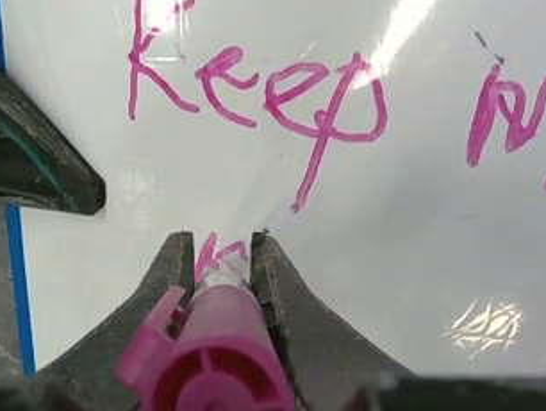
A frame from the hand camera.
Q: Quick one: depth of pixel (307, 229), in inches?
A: It's 8.1 in away.
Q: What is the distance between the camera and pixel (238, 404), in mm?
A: Looks like 74 mm.
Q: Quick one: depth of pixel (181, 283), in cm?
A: It's about 11.9 cm away.
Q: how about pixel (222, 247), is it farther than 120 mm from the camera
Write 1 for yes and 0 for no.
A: 1
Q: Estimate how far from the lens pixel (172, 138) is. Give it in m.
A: Pixel (172, 138) sits about 0.212 m away.
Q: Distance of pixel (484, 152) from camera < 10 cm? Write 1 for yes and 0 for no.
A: 0
